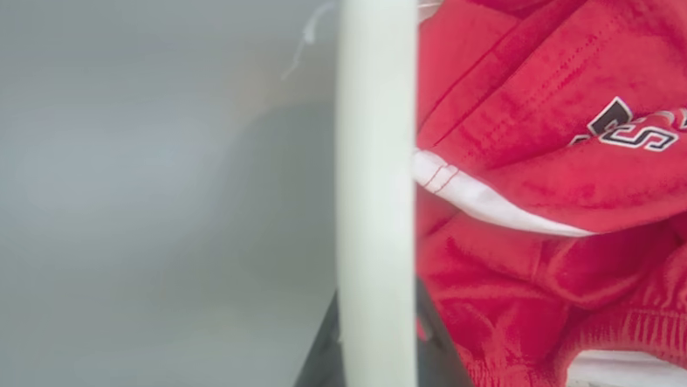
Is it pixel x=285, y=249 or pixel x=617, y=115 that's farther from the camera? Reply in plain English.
Pixel x=285, y=249, it's more distant.

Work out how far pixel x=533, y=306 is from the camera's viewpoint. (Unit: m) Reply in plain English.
Depth: 0.186 metres.

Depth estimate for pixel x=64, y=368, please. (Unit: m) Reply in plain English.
0.200 metres from the camera.

